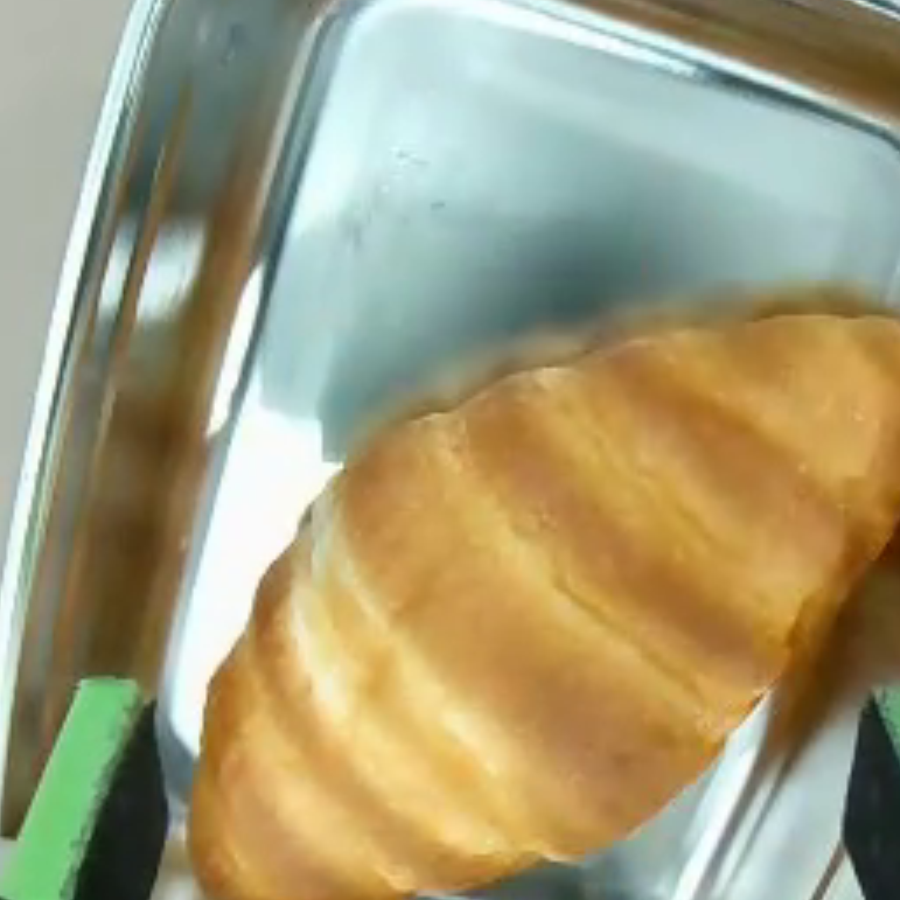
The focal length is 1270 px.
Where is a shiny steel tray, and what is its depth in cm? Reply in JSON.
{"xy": [453, 103], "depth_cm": 18.7}
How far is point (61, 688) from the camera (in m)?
0.17
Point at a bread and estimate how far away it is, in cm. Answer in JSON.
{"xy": [523, 614], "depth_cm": 16.4}
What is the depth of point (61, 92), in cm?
19.4
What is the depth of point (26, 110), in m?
0.20
